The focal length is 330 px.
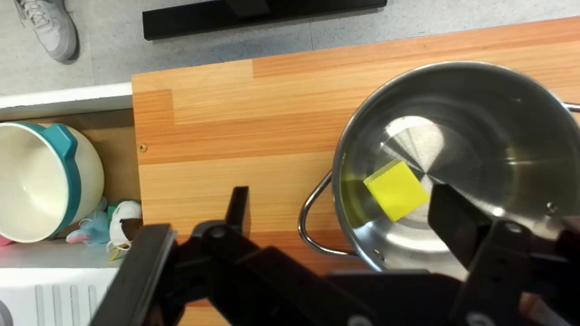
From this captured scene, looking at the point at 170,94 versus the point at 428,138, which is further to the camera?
the point at 170,94

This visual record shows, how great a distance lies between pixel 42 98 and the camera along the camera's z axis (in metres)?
0.325

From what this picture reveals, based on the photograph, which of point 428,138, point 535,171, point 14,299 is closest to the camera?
point 535,171

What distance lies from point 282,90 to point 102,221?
258 mm

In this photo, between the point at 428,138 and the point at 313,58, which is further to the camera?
the point at 313,58

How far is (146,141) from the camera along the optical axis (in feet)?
0.968

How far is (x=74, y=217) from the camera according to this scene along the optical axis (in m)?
0.345

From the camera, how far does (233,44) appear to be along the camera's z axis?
88.3 cm

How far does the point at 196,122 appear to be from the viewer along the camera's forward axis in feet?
0.945

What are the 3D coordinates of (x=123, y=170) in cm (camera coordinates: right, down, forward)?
(-19.1, 0.7, 38.0)

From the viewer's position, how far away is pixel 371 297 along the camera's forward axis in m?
0.084

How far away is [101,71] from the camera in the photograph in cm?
95.2

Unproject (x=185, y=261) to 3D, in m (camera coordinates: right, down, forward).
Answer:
(-0.033, 0.030, 0.103)

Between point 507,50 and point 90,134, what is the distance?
0.415m

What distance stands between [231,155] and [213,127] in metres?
0.029

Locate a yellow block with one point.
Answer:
(397, 189)

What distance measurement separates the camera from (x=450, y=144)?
0.792 feet

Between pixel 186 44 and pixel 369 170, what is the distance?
80.8 cm
